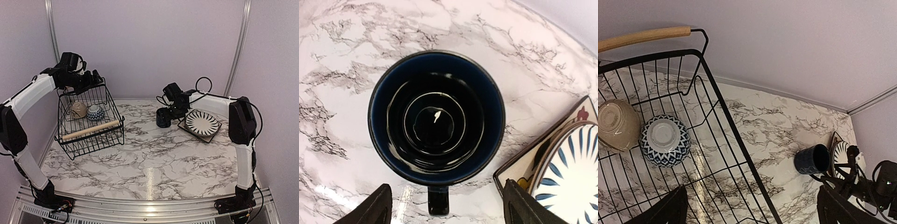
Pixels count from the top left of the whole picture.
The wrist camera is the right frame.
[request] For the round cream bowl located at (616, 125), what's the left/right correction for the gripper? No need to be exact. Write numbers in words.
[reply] Left ten inches
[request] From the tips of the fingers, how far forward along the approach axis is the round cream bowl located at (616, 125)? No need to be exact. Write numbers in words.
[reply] Five inches
